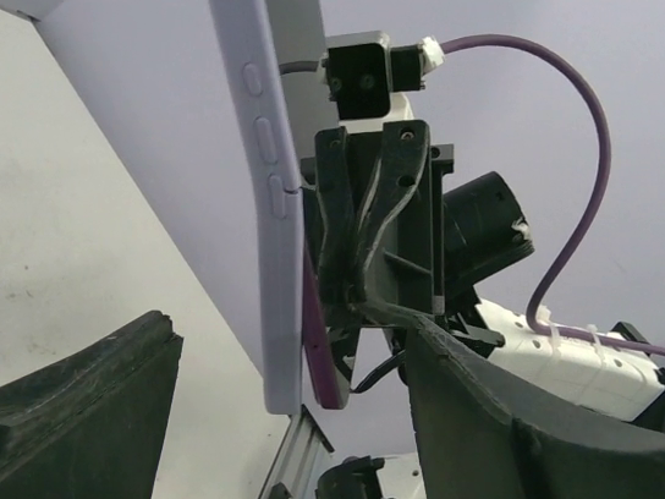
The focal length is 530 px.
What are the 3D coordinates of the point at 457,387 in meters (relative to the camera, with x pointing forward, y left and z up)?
(0.094, -0.022, -0.024)

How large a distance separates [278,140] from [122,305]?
19.98 inches

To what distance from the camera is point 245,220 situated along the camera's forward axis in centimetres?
81.1

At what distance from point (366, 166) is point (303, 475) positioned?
1.918ft

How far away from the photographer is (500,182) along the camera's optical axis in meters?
0.337

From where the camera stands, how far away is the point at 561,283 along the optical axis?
0.818 meters

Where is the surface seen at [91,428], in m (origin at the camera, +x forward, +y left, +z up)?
(0.089, 0.042, -0.031)

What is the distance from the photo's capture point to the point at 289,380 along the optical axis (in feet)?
0.524

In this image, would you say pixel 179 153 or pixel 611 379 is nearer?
pixel 611 379

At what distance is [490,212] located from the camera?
33.1 cm

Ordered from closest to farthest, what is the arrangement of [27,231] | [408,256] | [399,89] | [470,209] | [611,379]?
[408,256] → [399,89] → [470,209] → [611,379] → [27,231]

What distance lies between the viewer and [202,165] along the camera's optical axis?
810mm

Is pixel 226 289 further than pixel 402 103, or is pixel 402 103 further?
pixel 226 289

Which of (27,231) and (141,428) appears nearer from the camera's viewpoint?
(141,428)

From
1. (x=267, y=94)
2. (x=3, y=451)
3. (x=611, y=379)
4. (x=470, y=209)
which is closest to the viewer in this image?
(x=3, y=451)

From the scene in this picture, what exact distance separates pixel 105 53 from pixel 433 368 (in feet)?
2.822

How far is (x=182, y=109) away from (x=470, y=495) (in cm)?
80.4

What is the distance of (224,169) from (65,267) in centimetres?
33.8

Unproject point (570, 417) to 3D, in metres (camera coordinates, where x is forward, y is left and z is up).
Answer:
(0.078, -0.035, -0.025)

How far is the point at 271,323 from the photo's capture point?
14.9 cm

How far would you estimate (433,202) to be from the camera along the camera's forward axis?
27.3cm

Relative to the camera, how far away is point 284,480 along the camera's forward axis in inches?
26.21
